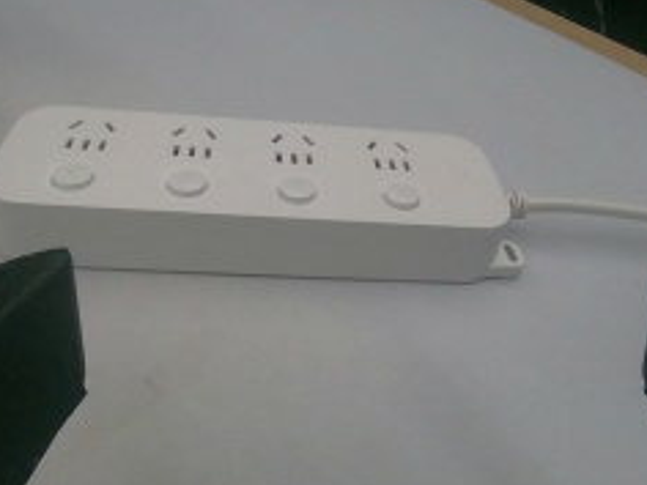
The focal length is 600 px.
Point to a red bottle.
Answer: No red bottle in this image.
What's the as-the-crow-flies distance from point <171, 319> to point <349, 398>? [cm] Number only.
Answer: 7
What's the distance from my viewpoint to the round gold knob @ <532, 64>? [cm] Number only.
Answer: Not visible.
Where in the image do you see the power strip, and how far from the camera (in cm)?
Answer: <248, 193>, 23 cm
